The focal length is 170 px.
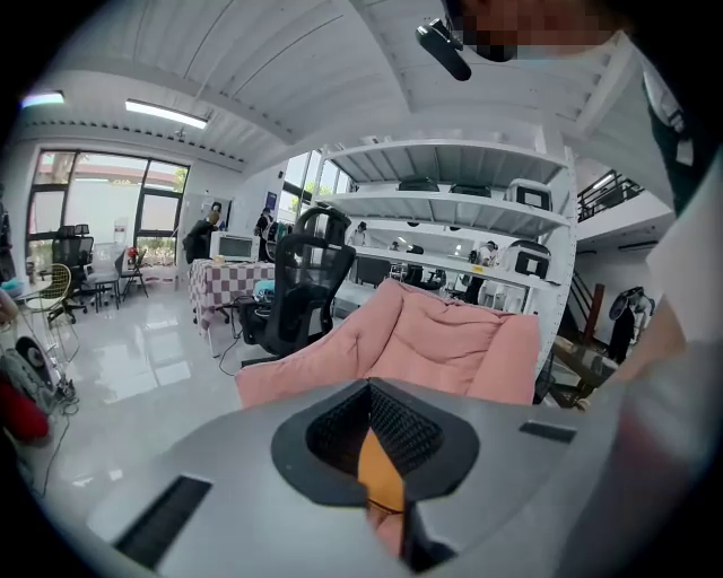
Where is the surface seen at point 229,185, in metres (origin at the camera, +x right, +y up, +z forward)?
(-2.969, 2.354, 2.890)

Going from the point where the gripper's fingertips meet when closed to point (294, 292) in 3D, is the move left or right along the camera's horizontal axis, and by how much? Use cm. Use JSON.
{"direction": "left", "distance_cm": 34.5}

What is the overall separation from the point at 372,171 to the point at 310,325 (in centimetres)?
155.1

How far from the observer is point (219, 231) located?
47.86 inches

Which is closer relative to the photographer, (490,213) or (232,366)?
(490,213)

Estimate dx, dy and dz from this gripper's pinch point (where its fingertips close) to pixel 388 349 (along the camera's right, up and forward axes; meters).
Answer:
(0.094, -0.181, 0.536)

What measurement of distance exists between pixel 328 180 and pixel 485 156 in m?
5.958

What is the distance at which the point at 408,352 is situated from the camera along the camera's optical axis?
24.24 inches

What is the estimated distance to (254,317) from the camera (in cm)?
86.2

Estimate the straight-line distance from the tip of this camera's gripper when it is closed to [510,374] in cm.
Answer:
51.9

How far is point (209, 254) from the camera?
1.393m

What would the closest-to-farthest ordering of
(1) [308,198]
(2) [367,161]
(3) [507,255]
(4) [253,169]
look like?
(3) [507,255]
(2) [367,161]
(4) [253,169]
(1) [308,198]

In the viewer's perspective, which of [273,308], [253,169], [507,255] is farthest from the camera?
[253,169]

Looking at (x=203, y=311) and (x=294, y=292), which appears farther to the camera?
(x=203, y=311)

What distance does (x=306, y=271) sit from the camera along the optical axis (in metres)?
0.801

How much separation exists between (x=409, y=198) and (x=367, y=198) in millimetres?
322

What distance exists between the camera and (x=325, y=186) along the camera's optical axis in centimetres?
551.8

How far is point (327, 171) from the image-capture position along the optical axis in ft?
17.441

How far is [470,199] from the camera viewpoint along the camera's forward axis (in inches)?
33.29

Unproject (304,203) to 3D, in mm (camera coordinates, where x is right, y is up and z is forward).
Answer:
(-1887, 2835, 5060)

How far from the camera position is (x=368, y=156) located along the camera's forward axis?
122.5 cm

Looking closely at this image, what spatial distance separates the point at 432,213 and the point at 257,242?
1.651m

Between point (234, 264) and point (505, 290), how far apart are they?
16.735 ft

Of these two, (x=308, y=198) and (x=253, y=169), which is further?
(x=308, y=198)

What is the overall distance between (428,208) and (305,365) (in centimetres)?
129.0

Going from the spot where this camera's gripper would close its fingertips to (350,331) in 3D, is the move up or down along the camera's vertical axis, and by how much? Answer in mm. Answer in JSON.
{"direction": "down", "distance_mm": 101}

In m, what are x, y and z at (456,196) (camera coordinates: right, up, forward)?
(0.575, 0.568, 0.881)
